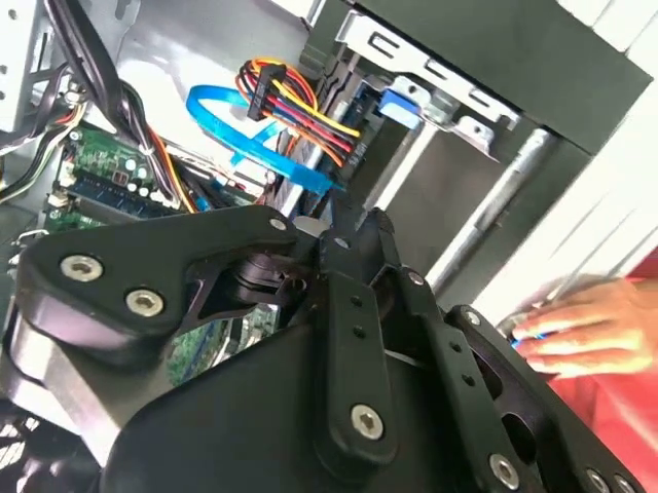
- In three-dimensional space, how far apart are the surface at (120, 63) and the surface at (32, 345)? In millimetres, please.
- 293 millimeters
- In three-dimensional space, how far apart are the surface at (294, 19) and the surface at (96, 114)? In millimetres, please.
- 163 millimeters
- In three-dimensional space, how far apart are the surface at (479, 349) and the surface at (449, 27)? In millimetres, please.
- 114 millimeters
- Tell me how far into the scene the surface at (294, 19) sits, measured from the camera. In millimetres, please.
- 294 millimeters
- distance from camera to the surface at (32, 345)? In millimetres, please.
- 67 millimeters
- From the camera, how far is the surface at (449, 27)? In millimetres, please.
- 147 millimeters
